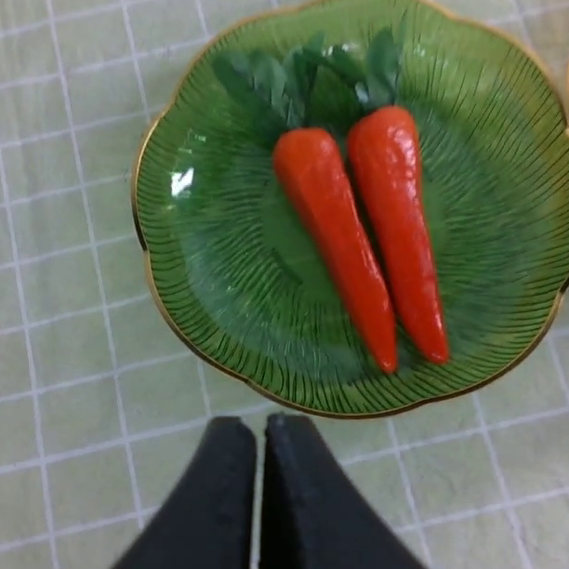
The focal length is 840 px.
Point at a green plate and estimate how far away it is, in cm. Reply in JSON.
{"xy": [242, 288], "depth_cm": 48.4}
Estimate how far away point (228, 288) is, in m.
0.48
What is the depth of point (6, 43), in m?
0.55
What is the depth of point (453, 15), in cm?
48.2
